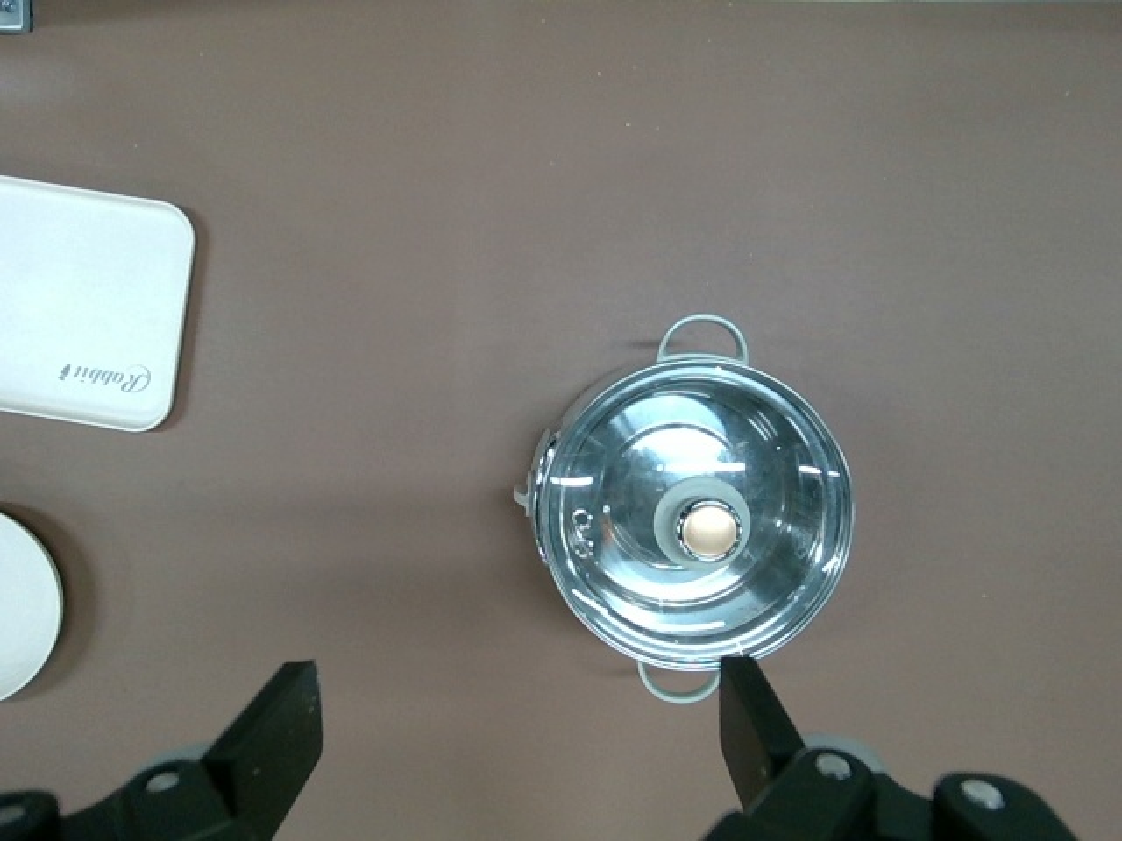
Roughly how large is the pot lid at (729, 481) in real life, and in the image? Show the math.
True span ~ 23.8 cm
Opposite edges: (586, 625), (807, 404)
Span in the image = sqrt((807 - 586)**2 + (625 - 404)**2) = 313 px
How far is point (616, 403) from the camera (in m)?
0.520
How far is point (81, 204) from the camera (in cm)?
63.9
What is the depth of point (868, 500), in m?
0.648
